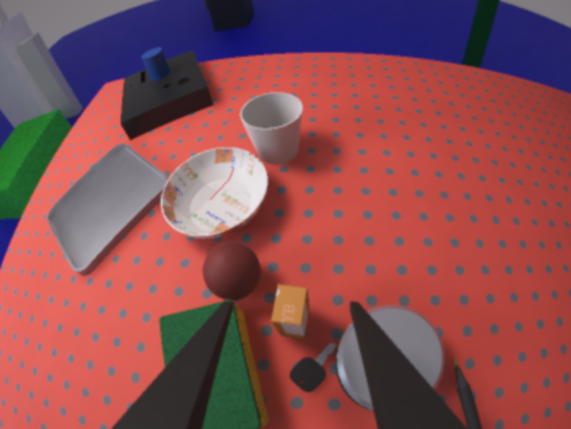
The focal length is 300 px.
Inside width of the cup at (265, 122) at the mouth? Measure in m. Approx. 0.065 m
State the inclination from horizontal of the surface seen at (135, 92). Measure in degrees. Approx. 0°
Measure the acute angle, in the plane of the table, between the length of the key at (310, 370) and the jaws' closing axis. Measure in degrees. Approx. 48°
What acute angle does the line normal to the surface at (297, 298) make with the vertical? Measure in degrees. Approx. 1°
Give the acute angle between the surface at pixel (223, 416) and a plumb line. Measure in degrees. Approx. 90°
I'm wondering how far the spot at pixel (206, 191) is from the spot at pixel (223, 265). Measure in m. Approx. 0.133 m
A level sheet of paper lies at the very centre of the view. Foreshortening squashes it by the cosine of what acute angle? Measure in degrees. Approx. 34°
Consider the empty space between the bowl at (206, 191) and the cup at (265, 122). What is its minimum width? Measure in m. Approx. 0.013 m
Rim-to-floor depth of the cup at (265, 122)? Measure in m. Approx. 0.059 m
